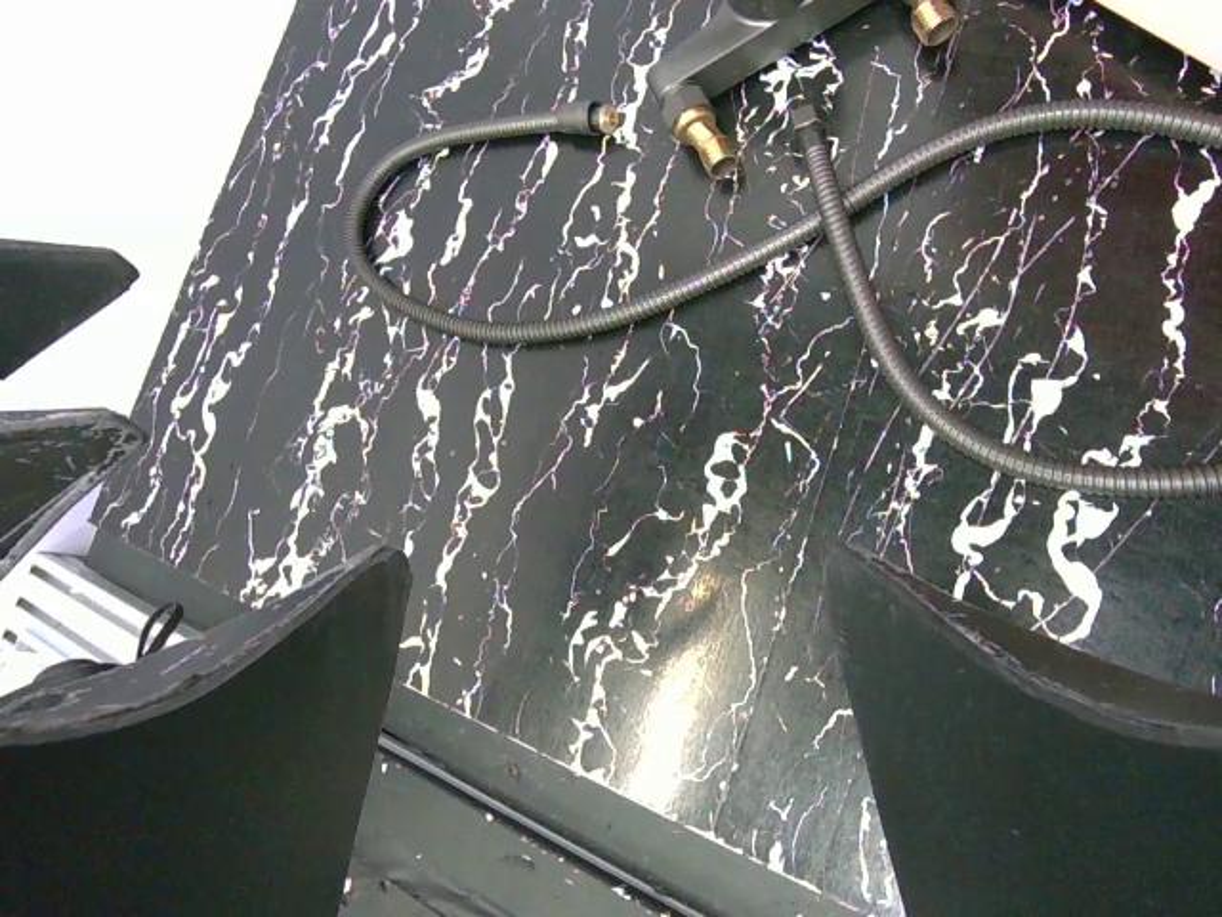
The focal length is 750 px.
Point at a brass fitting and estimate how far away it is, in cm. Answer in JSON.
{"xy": [697, 128], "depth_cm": 43.7}
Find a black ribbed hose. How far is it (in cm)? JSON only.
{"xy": [1054, 115], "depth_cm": 37.0}
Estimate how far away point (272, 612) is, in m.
0.109
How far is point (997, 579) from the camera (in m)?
0.343
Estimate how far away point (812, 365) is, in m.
0.404
